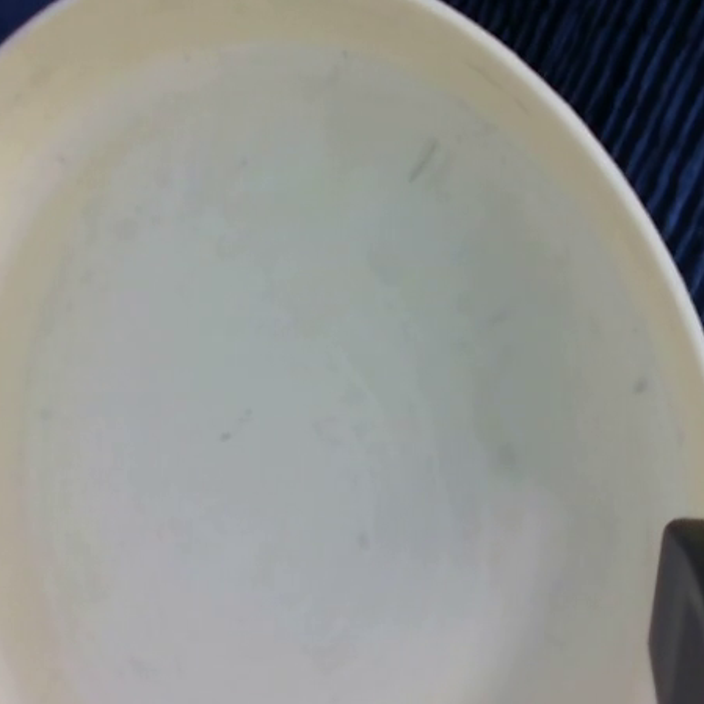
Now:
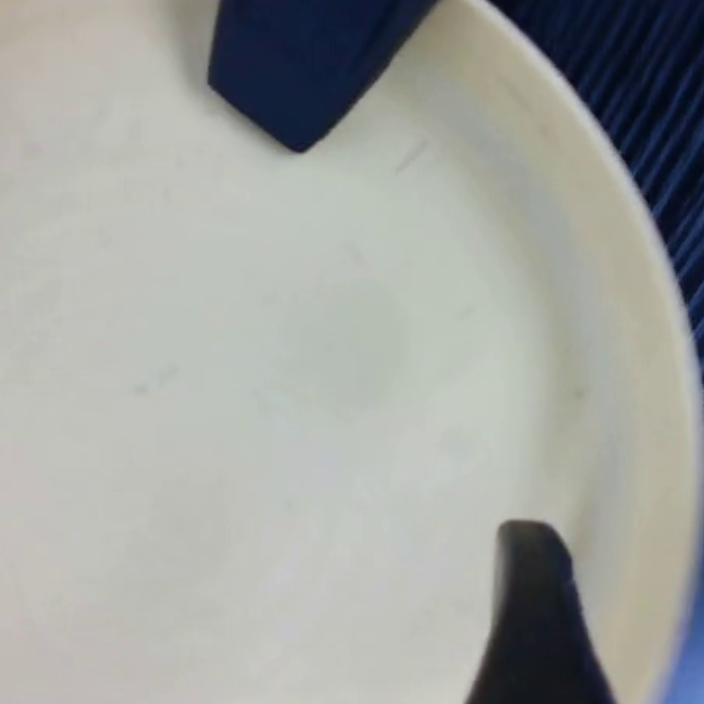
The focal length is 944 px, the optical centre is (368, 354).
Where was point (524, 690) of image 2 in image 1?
on the gripper
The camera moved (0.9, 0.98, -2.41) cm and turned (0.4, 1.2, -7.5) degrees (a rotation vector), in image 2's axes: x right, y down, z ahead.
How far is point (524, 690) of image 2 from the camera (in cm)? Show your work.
Match in image 1: it moves with the camera, so can't triangulate
Depth ≈ 7.6 cm
